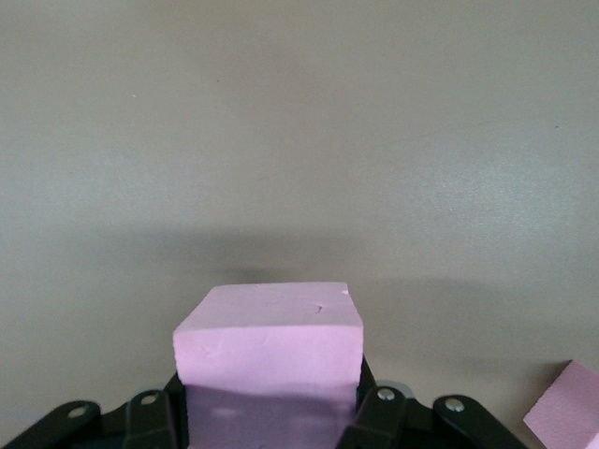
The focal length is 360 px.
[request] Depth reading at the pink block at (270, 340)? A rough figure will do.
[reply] around 5 in
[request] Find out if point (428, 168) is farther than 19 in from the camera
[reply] no
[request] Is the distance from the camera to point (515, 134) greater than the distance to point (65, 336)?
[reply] no
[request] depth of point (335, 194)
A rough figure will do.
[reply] around 12 in
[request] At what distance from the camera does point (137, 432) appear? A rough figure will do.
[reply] around 4 in
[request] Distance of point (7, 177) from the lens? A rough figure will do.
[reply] around 13 in
